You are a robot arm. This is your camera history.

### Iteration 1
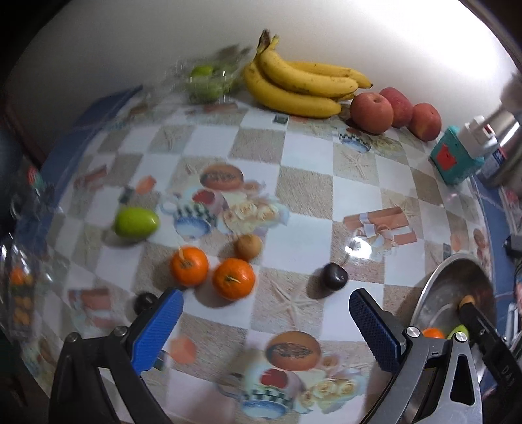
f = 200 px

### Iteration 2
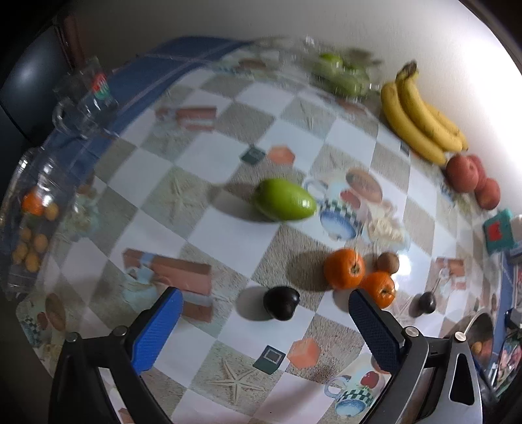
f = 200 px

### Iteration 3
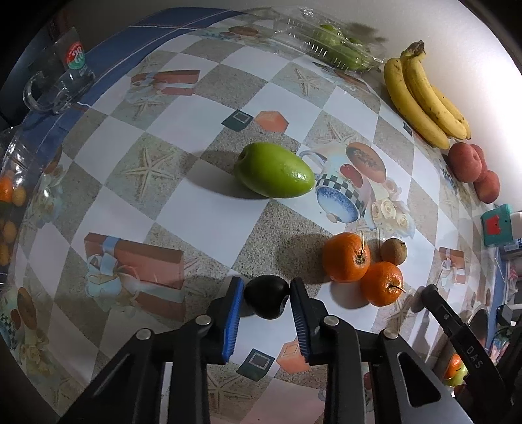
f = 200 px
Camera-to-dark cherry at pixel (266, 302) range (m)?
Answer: 0.116
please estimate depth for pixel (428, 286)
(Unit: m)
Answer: 0.159
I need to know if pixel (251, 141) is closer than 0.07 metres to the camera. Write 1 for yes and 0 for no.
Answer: 0
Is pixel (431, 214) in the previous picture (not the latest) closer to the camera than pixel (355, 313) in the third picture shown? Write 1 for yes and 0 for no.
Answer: 0
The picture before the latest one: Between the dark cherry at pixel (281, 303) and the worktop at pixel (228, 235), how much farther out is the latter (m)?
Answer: 0.034
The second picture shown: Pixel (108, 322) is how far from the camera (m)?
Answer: 0.138
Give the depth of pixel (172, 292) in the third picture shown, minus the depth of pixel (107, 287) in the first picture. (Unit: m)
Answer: -0.049
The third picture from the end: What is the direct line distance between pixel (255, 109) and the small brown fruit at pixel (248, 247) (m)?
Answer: 0.235
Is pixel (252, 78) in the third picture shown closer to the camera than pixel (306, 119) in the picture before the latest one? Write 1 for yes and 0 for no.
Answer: 1
